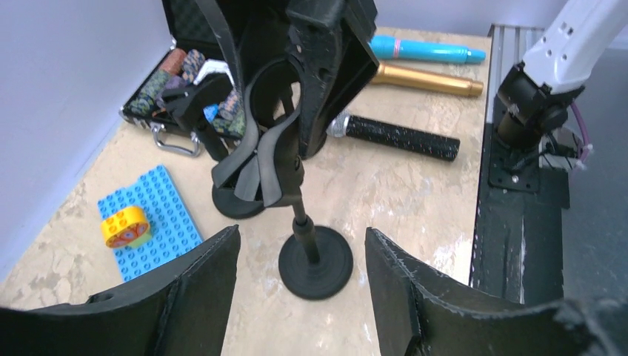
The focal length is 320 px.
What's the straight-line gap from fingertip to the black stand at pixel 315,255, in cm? 29.7 cm
